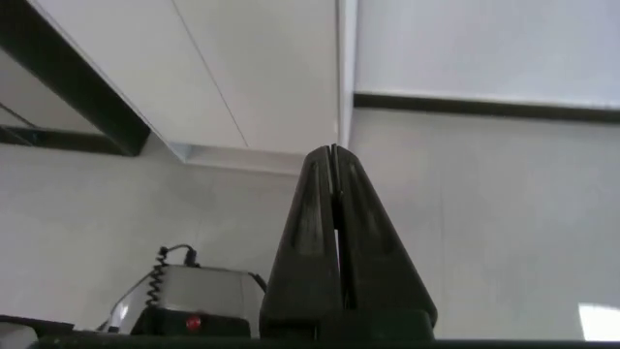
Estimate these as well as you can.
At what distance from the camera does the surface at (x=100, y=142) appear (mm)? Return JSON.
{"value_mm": 1082}
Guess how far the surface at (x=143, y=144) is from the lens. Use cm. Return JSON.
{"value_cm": 111.5}
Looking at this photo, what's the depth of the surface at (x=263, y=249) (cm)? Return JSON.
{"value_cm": 92.0}
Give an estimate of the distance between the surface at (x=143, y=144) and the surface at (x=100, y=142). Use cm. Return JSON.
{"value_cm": 13.8}
